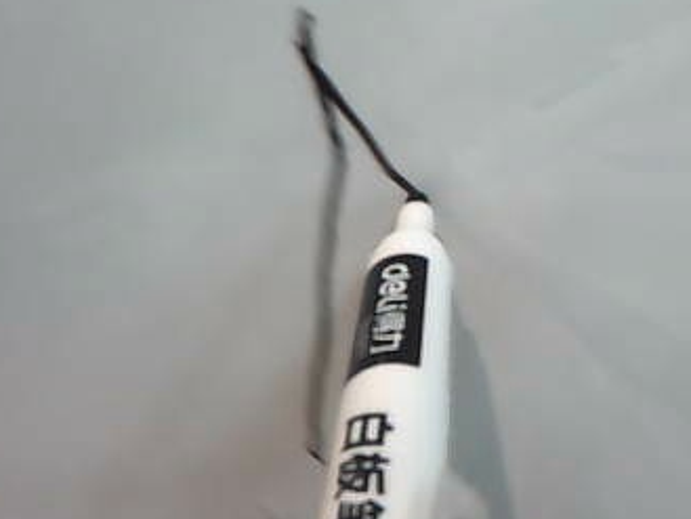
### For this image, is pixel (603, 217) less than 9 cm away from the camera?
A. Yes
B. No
B

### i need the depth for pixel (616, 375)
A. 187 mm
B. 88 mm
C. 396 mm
A

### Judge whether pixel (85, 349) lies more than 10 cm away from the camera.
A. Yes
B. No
A

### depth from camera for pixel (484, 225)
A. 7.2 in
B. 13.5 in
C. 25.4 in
A

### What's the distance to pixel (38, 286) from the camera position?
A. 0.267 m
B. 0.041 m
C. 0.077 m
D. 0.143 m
A

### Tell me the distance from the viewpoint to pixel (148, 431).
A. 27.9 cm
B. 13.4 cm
A

